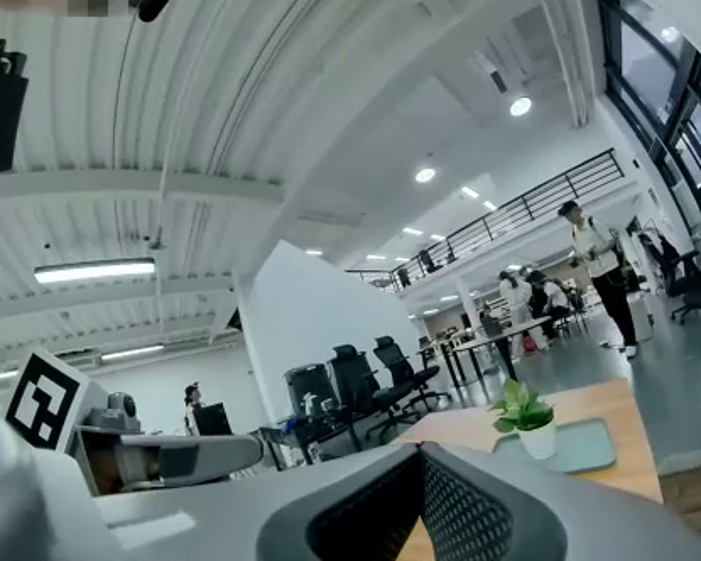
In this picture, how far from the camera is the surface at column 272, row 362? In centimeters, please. 328.0cm
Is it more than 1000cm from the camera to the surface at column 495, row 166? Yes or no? no
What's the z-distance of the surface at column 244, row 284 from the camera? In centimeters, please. 349.6cm
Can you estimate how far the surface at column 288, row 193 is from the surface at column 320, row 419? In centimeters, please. 189.6cm
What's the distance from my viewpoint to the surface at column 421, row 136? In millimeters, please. 5826mm
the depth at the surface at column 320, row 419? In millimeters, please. 1849mm
